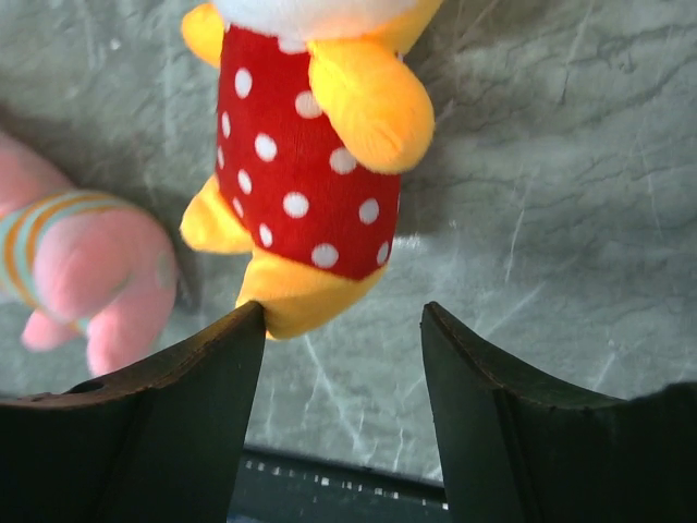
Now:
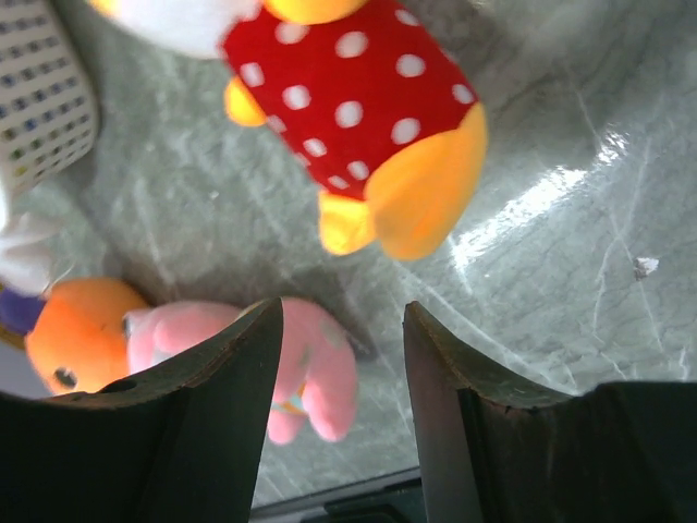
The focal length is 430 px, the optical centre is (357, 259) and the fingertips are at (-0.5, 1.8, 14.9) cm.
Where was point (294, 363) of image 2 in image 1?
[108, 286]
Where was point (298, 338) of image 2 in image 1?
[127, 260]
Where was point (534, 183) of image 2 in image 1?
[438, 258]
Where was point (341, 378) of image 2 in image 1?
[148, 319]
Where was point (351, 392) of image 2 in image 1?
[150, 336]
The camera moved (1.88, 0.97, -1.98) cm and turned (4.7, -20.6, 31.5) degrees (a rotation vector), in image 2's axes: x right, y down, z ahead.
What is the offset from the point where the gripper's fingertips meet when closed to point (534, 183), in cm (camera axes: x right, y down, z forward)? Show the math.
Match in image 1: (438, 258)
Lens distortion: small
With the camera's turn undone = (438, 258) rotated by (-4.7, 20.6, -31.5) degrees = (604, 200)
Shift in x = 604 - 534 = 70 px
Pixels from centre = 604 - 357 = 247 px
Depth = (focal length * move right - pixels from centre * move ahead) / shift = (430 * 1.88 - 247 * (-1.98)) / 70 = (808.4 - (-489.06)) / 70 = 1297.46 / 70 = 18.5 cm
Right of the camera = (x - centre x) * depth / focal length = (534 - 357) * 18.5 / 430 = 7.6 cm
Down from the camera = (y - centre y) * depth / focal length = (183 - 259) * 18.5 / 430 = -3.3 cm
From the fingertips = (right, down, depth) - fingertips = (7.6, -3.3, 18.5) - (-0.5, 1.8, 14.9) = (8.1, -5.1, 3.6) cm
If I closed now, would that point be between the fingertips? no
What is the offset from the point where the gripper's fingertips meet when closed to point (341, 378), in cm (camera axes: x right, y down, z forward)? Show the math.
Match in image 1: (148, 319)
Lens distortion: small
With the camera's turn undone = (148, 319) rotated by (-4.7, 20.6, -31.5) degrees = (373, 403)
Shift in x = 373 - 341 = 32 px
Pixels from centre = 373 - 357 = 16 px
Depth = (focal length * move right - pixels from centre * move ahead) / shift = (430 * 1.88 - 16 * (-1.98)) / 32 = (808.4 - (-31.68)) / 32 = 840.08 / 32 = 26.3 cm
Right of the camera = (x - centre x) * depth / focal length = (341 - 357) * 26.3 / 430 = -1.0 cm
Down from the camera = (y - centre y) * depth / focal length = (378 - 259) * 26.3 / 430 = 7.3 cm
From the fingertips = (right, down, depth) - fingertips = (-1.0, 7.3, 26.3) - (-0.5, 1.8, 14.9) = (-0.5, 5.5, 11.4) cm
If I closed now, would that point be between the fingertips? no
